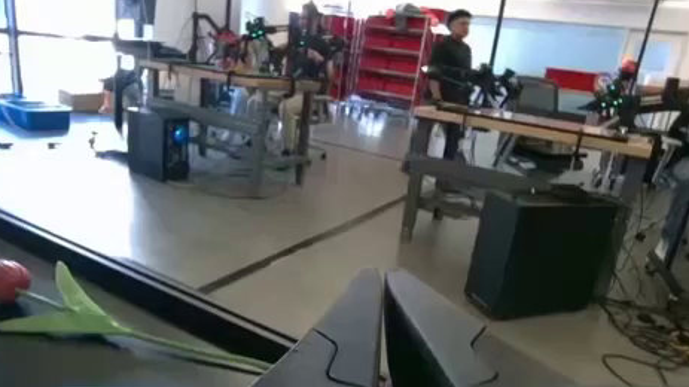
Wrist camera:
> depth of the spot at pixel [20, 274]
About 42.1 centimeters from the camera.
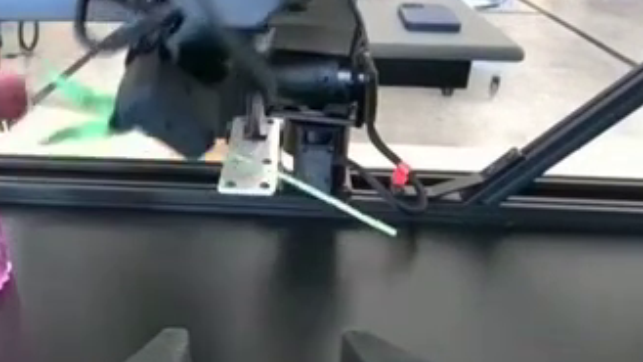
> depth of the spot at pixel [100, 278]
About 43.5 centimeters from the camera.
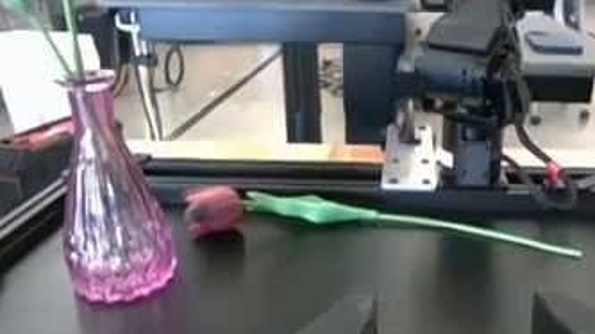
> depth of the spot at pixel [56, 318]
About 39.1 centimeters from the camera.
